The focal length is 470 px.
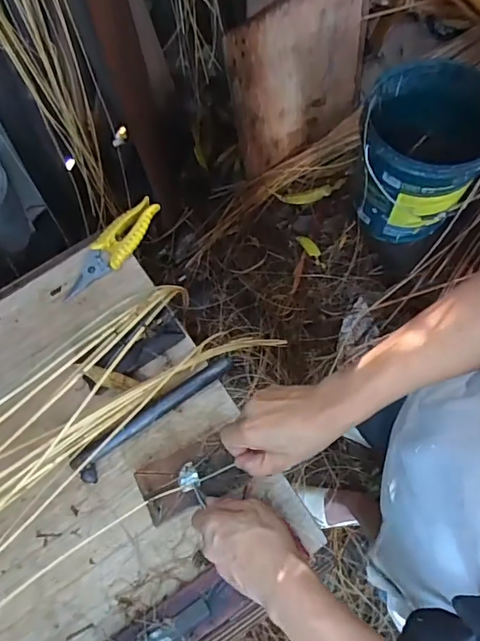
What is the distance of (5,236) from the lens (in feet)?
4.414

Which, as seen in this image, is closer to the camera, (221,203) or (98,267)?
(98,267)

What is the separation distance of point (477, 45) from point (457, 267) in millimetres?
614

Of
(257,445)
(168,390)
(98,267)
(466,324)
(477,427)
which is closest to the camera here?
(477,427)

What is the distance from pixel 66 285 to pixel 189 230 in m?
0.871

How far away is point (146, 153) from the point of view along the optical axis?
4.691 ft

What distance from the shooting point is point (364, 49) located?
4.782 feet

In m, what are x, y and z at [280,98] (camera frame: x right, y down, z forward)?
(0.107, -0.597, 1.331)

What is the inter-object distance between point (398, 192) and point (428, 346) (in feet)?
2.631

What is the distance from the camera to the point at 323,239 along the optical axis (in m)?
1.454

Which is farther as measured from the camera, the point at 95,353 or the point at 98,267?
the point at 98,267

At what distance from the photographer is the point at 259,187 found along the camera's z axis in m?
1.484

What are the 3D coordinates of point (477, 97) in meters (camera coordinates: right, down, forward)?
(0.547, -0.511, 1.151)

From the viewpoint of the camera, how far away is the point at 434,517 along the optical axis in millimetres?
357

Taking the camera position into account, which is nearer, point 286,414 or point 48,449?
point 286,414

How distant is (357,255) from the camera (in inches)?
56.43

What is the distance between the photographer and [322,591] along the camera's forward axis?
34.8 centimetres

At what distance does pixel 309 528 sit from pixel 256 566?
0.425ft

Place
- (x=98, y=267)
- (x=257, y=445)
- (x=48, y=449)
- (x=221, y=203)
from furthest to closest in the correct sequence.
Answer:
(x=221, y=203) → (x=98, y=267) → (x=48, y=449) → (x=257, y=445)

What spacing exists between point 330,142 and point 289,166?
13.7 cm

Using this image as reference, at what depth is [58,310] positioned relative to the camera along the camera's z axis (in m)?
0.600

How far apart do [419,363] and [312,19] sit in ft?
3.612

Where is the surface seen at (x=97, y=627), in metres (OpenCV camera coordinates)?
(-0.152, 0.327, 0.470)
